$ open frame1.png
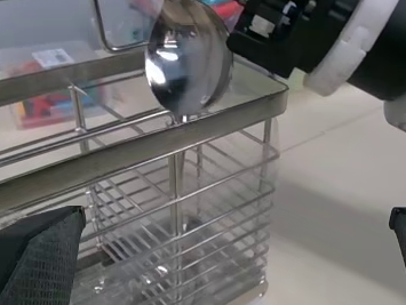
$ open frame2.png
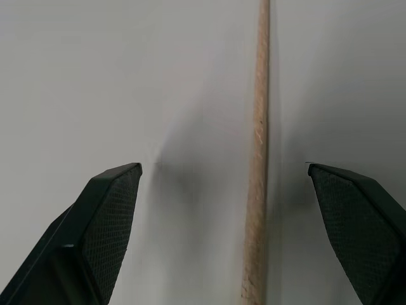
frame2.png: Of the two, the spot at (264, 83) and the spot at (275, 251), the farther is the spot at (264, 83).
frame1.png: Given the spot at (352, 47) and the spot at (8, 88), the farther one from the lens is the spot at (8, 88).
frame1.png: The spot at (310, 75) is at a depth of 15.9 centimeters.
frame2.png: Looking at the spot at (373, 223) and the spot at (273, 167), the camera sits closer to the spot at (373, 223).
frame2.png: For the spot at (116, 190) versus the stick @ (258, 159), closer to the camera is the spot at (116, 190).
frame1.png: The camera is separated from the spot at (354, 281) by 28.4 centimeters.
